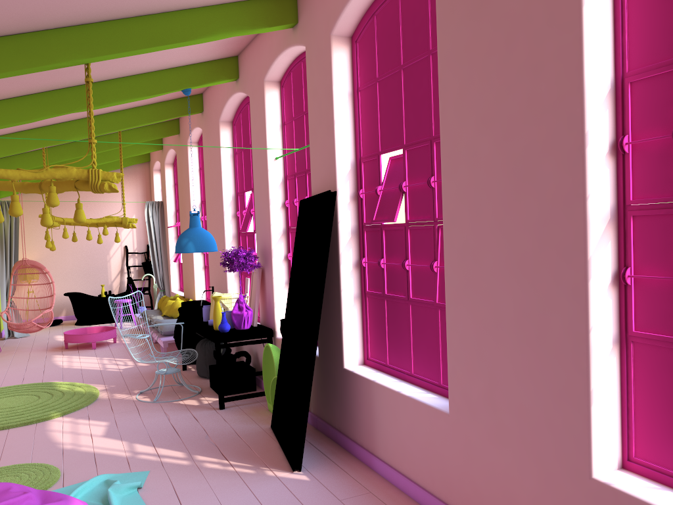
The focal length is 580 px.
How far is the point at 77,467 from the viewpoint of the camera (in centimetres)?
486

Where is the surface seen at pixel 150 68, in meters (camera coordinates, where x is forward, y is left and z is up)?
(6.71, 2.14, 2.19)

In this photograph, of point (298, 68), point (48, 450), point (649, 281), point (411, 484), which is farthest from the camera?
point (298, 68)

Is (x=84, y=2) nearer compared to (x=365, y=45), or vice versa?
(x=84, y=2)

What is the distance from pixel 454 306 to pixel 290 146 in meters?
3.52

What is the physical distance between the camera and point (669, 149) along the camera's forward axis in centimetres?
246

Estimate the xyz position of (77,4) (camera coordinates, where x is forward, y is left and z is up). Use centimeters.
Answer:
(428, 190, 187)

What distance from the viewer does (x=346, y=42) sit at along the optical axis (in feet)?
16.2

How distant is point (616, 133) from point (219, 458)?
12.9ft

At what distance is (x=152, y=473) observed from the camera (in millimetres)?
4680

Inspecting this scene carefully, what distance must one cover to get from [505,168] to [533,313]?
2.51 feet

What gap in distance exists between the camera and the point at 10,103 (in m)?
6.26

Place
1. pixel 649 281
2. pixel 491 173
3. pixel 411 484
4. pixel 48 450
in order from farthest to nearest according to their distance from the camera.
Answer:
pixel 48 450
pixel 411 484
pixel 491 173
pixel 649 281

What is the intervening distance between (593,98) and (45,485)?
4573 mm

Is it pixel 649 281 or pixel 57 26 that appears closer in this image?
pixel 649 281

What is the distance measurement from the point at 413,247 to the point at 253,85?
3.53m

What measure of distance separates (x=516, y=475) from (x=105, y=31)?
4.47m

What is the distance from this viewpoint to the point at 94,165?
491 centimetres

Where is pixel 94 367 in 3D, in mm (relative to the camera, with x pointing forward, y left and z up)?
(8725, 3626, -1616)

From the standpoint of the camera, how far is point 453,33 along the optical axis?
133 inches

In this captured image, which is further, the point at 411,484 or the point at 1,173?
the point at 1,173

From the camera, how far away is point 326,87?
5.00 metres

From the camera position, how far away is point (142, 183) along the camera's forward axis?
48.3ft
